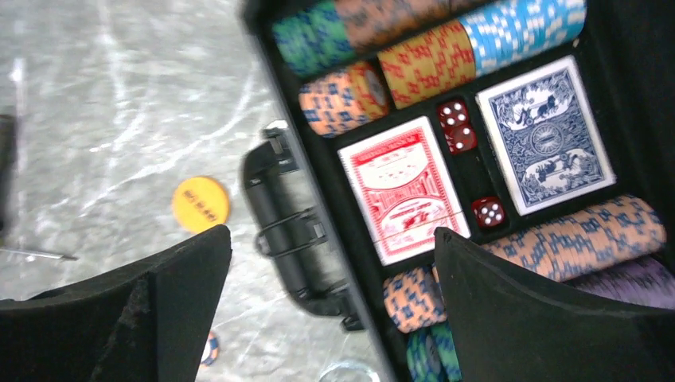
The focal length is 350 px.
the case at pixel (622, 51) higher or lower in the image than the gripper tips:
Higher
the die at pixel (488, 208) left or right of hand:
Right
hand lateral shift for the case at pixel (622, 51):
Right 170 millimetres
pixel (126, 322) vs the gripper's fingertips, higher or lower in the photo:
Lower
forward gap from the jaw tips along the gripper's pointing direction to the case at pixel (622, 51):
111 millimetres
